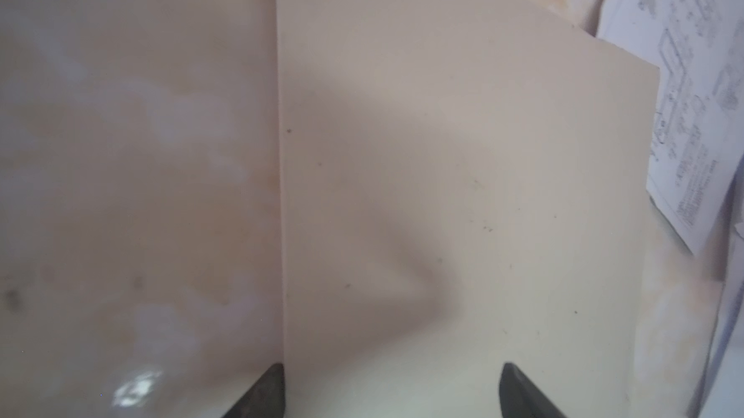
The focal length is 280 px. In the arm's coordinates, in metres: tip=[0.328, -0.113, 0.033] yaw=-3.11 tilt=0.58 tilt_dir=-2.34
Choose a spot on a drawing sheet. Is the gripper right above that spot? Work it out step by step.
Drawing sheet: at (706, 24)
Spot straight below the gripper: (366, 348)
Gap right in the image ≈ 0.273 m
Gap up in the image ≈ 0.178 m
Image right, in the arm's axes = (cos(yaw), sin(yaw)) = (cos(-3.11), sin(-3.11)) = (-1.000, -0.032)
Image up, in the arm's axes = (-sin(yaw), cos(yaw)) = (0.032, -1.000)
Move = gap right × image right + gap up × image up = 0.273 × (-1.000, -0.032) + 0.178 × (0.032, -1.000) = (-0.267, -0.187) m
Goal = tip + move = (0.328, -0.113) + (-0.267, -0.187) = (0.061, -0.300) m
Length of the move = √((-0.267)² + (-0.187)²) = 0.326 m
Lined up (within 0.02 m)? 0.326 ≥ 0.02, so no
